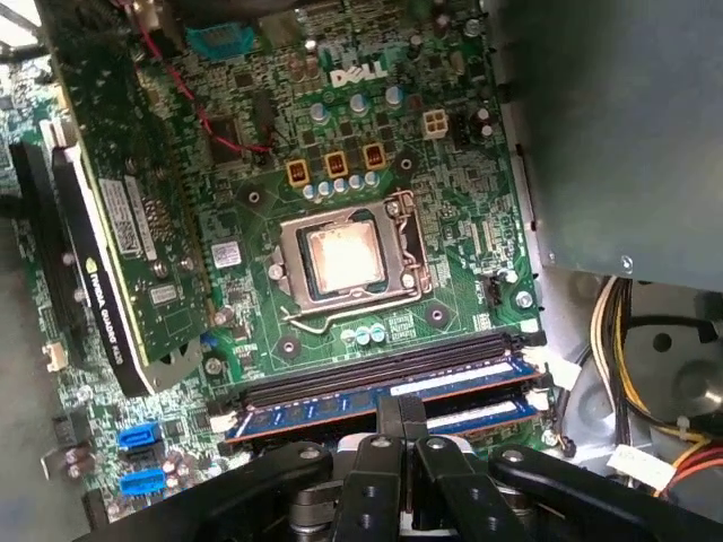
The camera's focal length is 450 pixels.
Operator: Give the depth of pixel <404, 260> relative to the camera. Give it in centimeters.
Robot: ~21.6 centimeters
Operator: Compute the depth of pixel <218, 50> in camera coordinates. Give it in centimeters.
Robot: ~20.3 centimeters
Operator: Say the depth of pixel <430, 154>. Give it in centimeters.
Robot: ~21.4 centimeters
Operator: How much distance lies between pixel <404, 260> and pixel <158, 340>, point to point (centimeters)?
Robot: ~11.3 centimeters
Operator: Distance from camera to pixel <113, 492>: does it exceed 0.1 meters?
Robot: Yes
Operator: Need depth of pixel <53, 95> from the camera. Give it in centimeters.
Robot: ~21.2 centimeters
